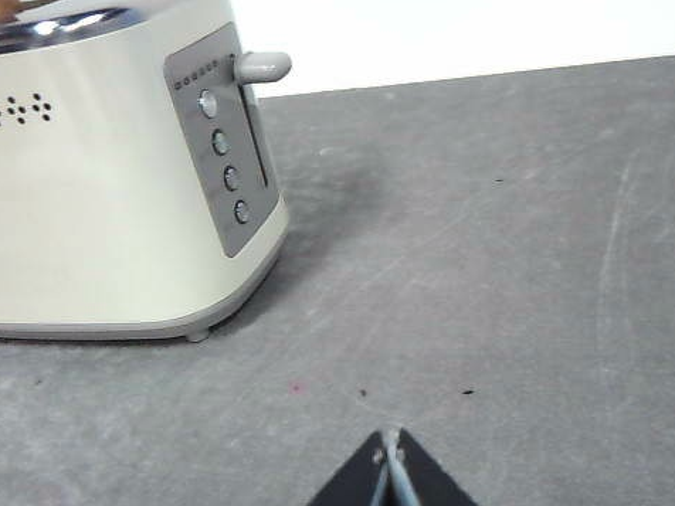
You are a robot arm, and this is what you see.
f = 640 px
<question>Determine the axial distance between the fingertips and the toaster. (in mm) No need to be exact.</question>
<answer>214</answer>
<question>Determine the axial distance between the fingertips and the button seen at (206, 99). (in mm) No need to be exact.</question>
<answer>249</answer>
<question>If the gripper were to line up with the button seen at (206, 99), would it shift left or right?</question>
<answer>left</answer>
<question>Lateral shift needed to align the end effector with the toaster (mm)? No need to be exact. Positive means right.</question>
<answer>-141</answer>
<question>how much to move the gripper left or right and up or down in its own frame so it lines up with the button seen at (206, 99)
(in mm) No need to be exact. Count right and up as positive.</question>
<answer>(-96, 60)</answer>
